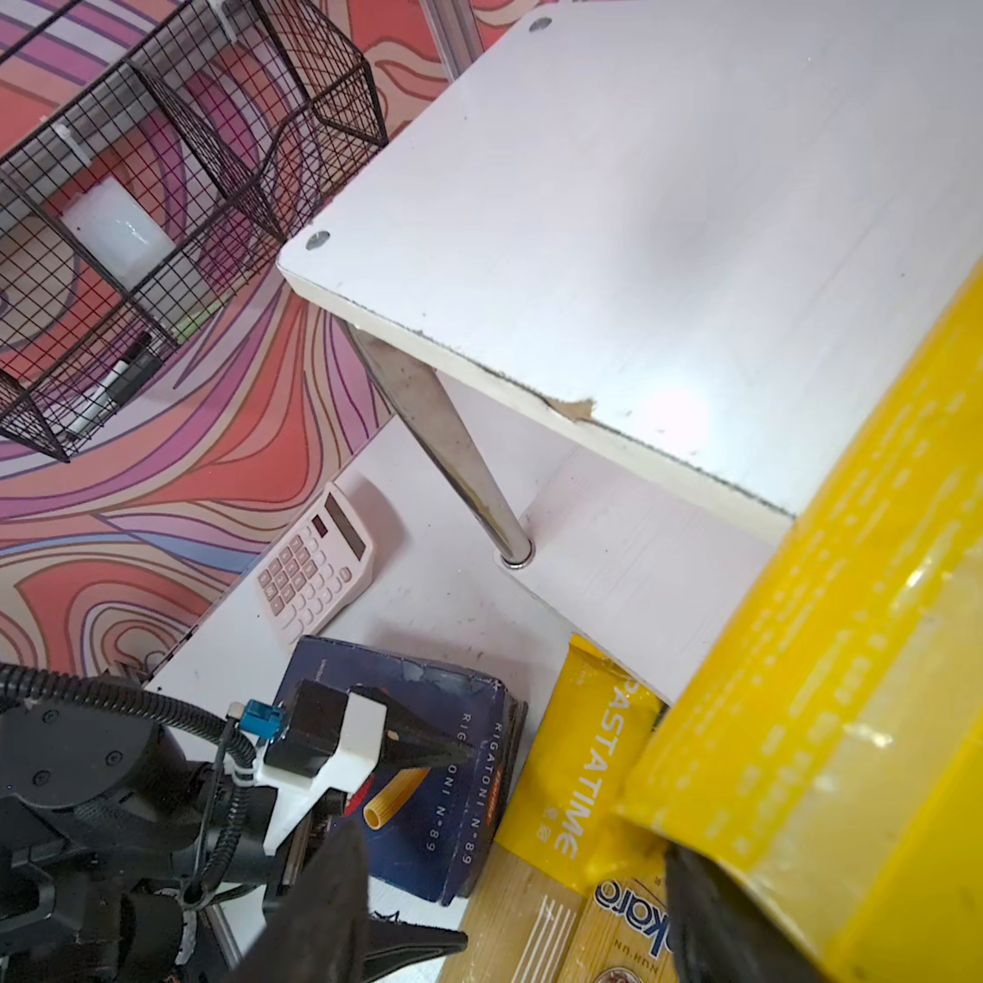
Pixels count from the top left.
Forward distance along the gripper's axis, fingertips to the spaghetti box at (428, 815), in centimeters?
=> 21.4
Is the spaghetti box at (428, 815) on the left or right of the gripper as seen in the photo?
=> left
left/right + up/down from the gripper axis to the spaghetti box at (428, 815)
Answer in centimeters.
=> left by 5.2, down by 27.0
